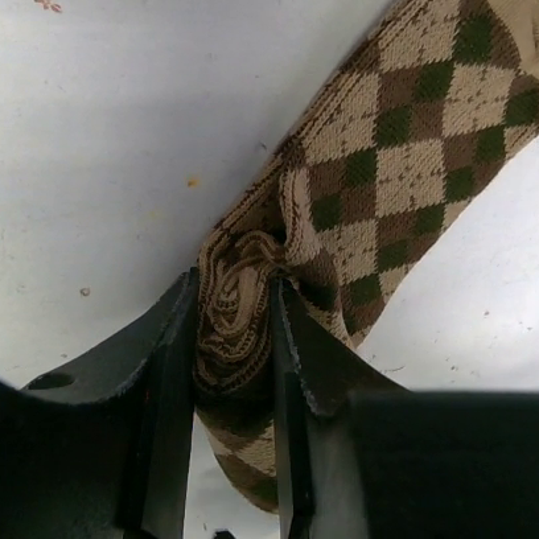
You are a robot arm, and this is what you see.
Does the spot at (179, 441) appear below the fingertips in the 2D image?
Yes.
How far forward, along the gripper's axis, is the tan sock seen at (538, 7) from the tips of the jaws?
The remaining forward travel before the fingers are even with the tan sock seen at (538, 7) is 6.8 cm.
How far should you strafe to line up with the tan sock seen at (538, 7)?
Taken left-right from the claw, the tan sock seen at (538, 7) is located 8.9 cm right.
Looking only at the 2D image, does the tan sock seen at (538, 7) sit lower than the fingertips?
No.
